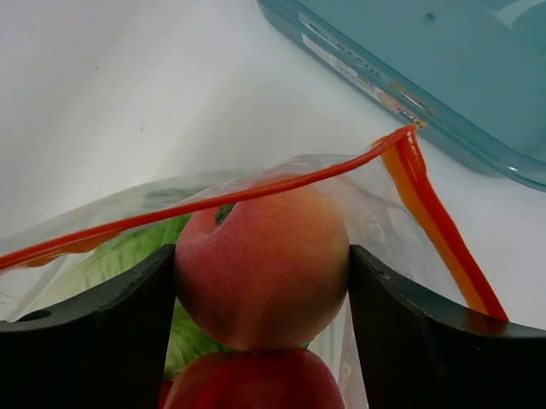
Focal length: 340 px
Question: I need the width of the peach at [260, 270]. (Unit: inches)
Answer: 2.6 in

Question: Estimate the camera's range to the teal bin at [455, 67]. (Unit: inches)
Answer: 11.6 in

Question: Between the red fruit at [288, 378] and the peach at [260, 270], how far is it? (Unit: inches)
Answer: 1.6 in

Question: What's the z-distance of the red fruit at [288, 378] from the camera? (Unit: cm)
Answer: 11.5 cm

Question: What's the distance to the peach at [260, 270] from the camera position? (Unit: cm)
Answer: 11.3 cm

